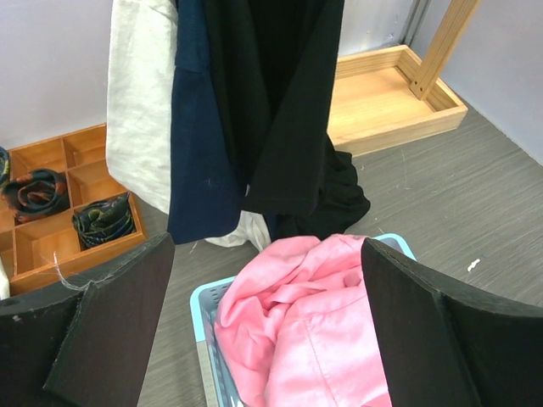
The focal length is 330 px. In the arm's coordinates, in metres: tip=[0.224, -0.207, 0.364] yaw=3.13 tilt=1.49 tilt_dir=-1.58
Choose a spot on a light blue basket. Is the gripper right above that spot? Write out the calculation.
Light blue basket: at (219, 387)
Where the gripper would land: (262, 361)
Error right in the image ≈ -0.050 m
Error up in the image ≈ -0.027 m
Image right, in the arm's axes = (cos(yaw), sin(yaw)) = (cos(3.13), sin(3.13)) = (-1.000, 0.012)
Image up, in the arm's axes = (-sin(yaw), cos(yaw)) = (-0.012, -1.000)
Move = error right × image right + error up × image up = -0.050 × (-1.000, 0.012) + (-0.027) × (-0.012, -1.000) = (0.050, 0.026) m
Target = tip + move = (0.224, -0.207) + (0.050, 0.026) = (0.274, -0.181) m
Length of the move = √(0.050² + 0.026²) = 0.056 m
Lined up (within 0.02 m)? 0.056 ≥ 0.02, so no
